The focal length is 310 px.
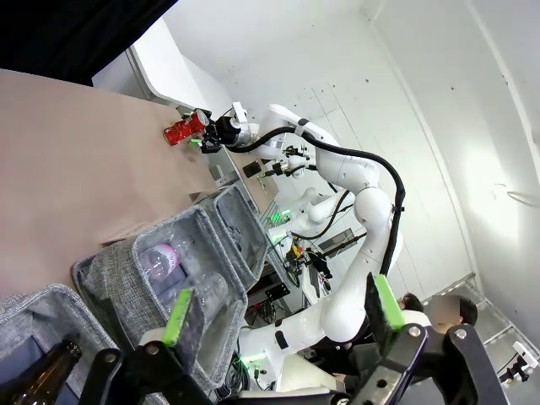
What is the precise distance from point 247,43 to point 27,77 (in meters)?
2.888

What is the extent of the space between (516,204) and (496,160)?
1.335 ft

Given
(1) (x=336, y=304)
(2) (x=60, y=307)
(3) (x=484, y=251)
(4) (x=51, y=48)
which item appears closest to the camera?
(2) (x=60, y=307)

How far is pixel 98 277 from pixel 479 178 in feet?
10.087

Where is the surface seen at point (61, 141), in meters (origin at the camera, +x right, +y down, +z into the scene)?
(-0.335, -0.106, 0.404)

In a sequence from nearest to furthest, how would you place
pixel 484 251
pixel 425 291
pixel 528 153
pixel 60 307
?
1. pixel 60 307
2. pixel 528 153
3. pixel 484 251
4. pixel 425 291

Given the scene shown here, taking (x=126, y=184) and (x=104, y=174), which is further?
(x=126, y=184)

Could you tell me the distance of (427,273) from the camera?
347.1 cm

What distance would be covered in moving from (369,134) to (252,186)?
1.880 m

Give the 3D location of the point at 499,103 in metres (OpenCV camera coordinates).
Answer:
(1.643, -0.746, 1.672)

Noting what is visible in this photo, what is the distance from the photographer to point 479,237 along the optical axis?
9.528 ft

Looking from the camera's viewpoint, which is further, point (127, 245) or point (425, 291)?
point (425, 291)

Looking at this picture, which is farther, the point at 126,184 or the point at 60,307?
the point at 126,184

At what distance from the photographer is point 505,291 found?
102.26 inches

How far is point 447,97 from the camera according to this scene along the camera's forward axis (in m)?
2.366

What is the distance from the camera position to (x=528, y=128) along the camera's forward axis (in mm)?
1468

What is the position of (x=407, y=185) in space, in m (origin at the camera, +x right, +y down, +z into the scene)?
(1.595, -0.255, 3.304)

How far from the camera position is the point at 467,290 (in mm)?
3381

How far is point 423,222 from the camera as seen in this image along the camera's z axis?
3352 mm

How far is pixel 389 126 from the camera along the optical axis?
10.565 ft

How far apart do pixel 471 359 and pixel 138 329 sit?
13.19 inches

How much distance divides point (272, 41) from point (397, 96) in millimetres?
1534

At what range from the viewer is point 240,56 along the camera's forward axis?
3.056 meters
